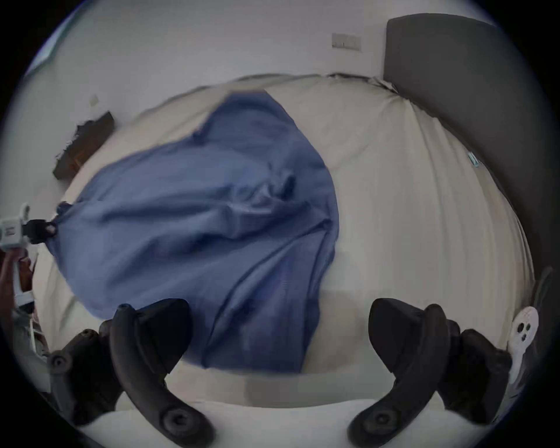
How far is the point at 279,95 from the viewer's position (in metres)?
0.360

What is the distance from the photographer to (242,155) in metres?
0.185

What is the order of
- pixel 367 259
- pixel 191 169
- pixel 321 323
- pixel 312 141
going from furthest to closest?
pixel 312 141, pixel 191 169, pixel 367 259, pixel 321 323

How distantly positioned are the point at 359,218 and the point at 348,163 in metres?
0.077

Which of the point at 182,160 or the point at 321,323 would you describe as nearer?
the point at 321,323

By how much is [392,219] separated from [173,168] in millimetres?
262

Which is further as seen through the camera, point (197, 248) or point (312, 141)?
point (312, 141)

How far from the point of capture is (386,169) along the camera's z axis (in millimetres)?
164

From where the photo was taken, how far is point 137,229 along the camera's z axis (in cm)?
13.4

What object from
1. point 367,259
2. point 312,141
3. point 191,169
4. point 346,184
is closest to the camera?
point 367,259

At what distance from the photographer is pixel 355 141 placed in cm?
20.2

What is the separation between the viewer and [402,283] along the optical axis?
0.097 meters

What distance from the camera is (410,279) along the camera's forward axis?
0.097m

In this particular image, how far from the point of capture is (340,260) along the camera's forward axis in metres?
0.112

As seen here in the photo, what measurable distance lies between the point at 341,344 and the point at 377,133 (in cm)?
29.2

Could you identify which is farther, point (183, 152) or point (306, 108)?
point (306, 108)

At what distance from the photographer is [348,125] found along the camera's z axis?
23.3 cm

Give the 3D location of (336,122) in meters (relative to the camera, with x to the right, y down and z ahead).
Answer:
(0.096, -0.174, 0.239)

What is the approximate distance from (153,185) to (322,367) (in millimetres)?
254

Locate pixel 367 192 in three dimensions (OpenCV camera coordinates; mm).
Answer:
(86, -32, 147)

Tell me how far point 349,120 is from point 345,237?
244 millimetres

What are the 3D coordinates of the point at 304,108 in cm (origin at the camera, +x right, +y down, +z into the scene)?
(5.1, -23.6, 28.4)

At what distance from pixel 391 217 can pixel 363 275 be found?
6.4 cm
